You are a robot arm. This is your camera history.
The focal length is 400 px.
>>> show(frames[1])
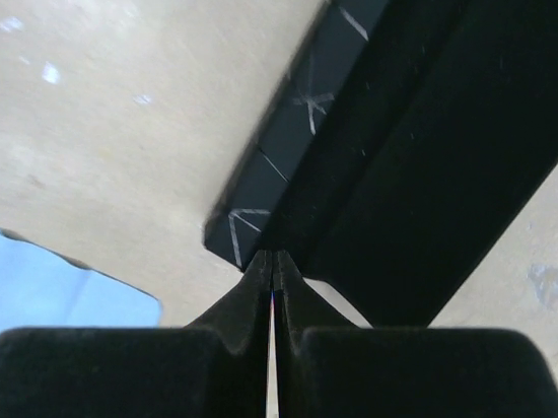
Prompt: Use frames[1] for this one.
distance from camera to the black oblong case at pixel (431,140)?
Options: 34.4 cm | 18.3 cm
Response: 18.3 cm

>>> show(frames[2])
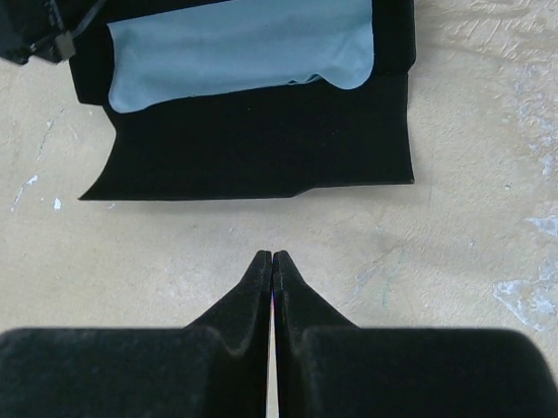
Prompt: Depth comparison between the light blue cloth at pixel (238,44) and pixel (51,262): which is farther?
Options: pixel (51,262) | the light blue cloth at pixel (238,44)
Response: pixel (51,262)

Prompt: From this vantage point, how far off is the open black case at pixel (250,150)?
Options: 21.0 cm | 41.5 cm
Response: 21.0 cm

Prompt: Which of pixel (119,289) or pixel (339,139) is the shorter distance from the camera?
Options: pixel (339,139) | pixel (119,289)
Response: pixel (339,139)

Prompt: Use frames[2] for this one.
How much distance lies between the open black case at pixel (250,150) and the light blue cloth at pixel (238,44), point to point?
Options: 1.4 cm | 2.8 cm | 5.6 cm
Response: 5.6 cm

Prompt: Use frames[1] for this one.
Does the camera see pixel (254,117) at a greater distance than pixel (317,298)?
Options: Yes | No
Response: Yes

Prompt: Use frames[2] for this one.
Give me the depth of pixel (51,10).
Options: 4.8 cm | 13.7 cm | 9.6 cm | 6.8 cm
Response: 13.7 cm

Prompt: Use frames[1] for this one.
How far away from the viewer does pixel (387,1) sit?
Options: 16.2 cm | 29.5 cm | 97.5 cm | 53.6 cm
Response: 16.2 cm

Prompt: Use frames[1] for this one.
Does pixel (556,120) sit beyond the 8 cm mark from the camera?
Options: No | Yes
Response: Yes

